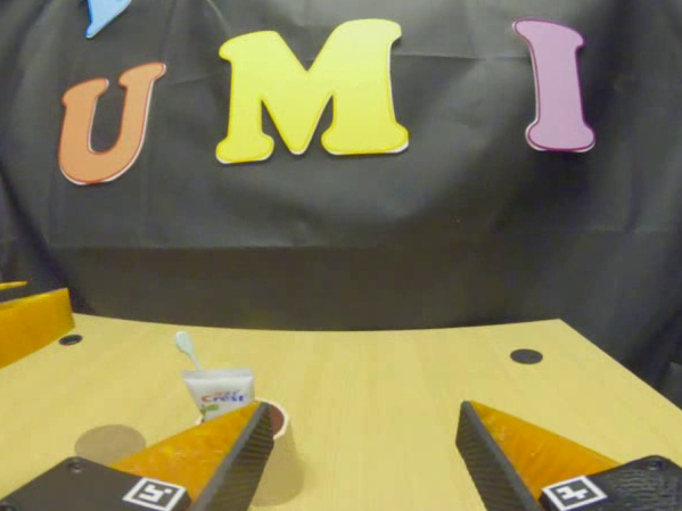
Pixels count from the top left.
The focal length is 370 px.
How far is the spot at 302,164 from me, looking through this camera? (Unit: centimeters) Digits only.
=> 61.3
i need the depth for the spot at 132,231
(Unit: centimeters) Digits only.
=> 64.0
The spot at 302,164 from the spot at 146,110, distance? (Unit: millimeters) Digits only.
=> 371
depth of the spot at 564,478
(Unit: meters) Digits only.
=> 0.070
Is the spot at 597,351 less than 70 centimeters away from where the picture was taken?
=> yes
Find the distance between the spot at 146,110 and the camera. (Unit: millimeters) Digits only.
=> 616
